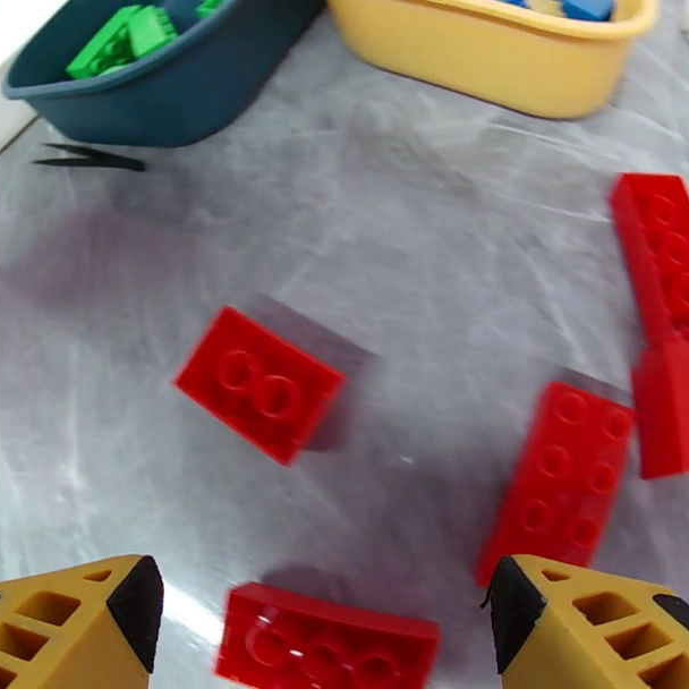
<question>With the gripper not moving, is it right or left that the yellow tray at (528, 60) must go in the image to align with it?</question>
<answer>left</answer>
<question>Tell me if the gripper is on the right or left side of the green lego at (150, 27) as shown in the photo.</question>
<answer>right</answer>
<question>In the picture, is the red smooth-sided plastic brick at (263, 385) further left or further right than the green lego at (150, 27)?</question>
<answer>right</answer>
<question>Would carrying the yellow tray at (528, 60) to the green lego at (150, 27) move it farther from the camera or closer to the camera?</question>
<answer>farther</answer>
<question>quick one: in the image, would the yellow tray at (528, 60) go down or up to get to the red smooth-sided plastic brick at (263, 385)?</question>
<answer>down</answer>
